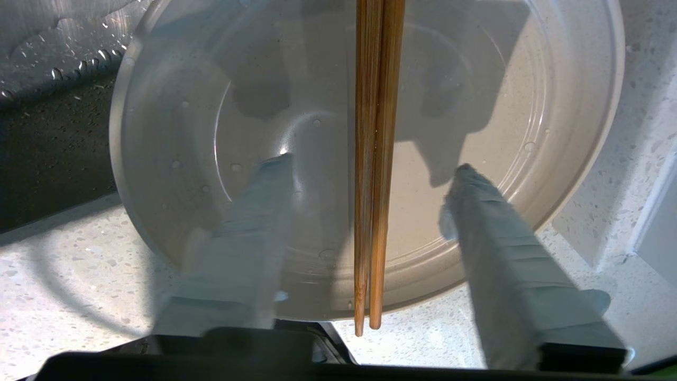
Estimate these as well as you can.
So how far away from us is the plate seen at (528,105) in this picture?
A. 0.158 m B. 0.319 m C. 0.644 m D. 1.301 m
A.

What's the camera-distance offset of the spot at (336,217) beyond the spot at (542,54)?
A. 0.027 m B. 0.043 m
B.

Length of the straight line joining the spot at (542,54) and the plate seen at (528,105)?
0.024 m.

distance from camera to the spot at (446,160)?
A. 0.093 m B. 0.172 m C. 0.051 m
B.

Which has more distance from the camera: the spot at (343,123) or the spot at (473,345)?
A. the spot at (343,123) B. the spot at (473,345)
B.

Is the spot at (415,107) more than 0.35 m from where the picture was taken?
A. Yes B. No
B.

